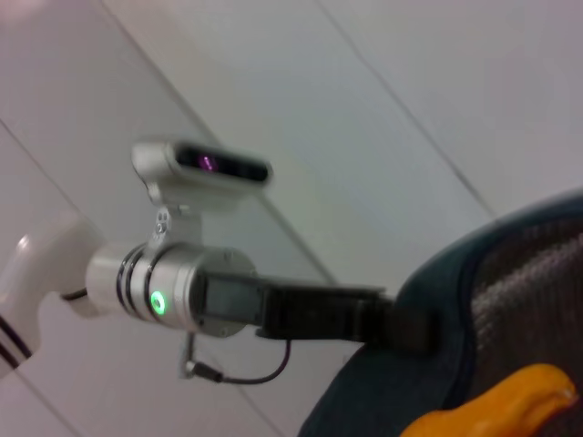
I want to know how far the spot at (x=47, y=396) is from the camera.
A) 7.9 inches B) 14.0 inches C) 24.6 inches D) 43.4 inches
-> D
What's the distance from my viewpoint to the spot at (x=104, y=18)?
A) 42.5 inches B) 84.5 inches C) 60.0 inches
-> A
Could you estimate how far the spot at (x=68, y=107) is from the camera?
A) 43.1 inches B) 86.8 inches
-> A
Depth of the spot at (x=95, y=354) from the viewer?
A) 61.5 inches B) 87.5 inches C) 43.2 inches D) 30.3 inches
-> C
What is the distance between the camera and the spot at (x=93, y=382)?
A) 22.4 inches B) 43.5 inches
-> B
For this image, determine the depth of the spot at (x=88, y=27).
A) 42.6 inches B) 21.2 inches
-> A
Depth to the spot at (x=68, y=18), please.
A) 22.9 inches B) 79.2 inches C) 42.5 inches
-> C
